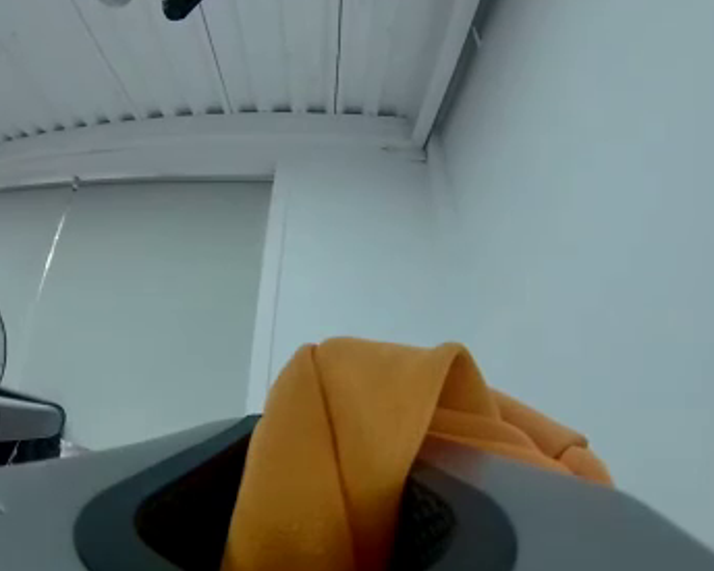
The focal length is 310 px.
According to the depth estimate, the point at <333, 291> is 1.63 m from the camera.
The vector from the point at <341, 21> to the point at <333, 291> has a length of 1.40 m.
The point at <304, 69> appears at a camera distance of 1.57 m.
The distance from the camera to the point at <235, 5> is 1.14 m.
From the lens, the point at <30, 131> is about 1.59 m away.
